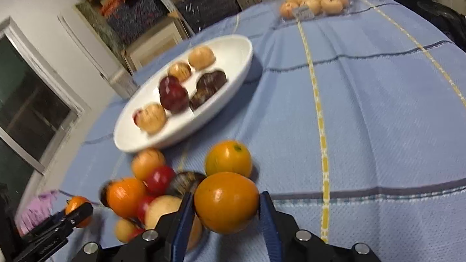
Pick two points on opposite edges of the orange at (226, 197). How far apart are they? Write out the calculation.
Real span ≈ 3.9 cm
Opposite edges: (226, 171), (226, 233)
Span in the image = 233 - 171 = 62 px
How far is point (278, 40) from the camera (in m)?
0.292
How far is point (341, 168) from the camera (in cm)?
12.9
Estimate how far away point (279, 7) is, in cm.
33.4
